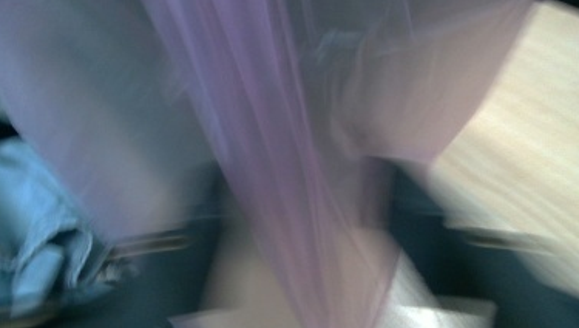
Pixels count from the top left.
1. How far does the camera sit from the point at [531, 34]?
42.4 centimeters
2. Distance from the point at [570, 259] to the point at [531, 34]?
32.1 centimeters
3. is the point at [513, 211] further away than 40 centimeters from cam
no
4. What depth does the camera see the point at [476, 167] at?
27.3 centimeters
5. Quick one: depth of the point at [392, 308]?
19.7 centimeters
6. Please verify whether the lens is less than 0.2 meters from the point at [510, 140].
no
